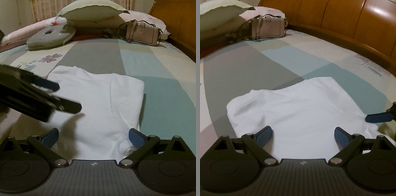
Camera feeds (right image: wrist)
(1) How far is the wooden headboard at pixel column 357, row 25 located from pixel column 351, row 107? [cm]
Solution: 61.0 centimeters
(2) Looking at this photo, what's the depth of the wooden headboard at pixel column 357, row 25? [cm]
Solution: 50.5 centimeters
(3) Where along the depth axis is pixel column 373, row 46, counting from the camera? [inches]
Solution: 19.1 inches
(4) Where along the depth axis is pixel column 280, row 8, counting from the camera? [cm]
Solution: 87.7 centimeters
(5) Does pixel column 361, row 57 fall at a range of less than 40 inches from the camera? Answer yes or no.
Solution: Yes
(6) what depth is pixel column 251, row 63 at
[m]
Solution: 0.338 meters
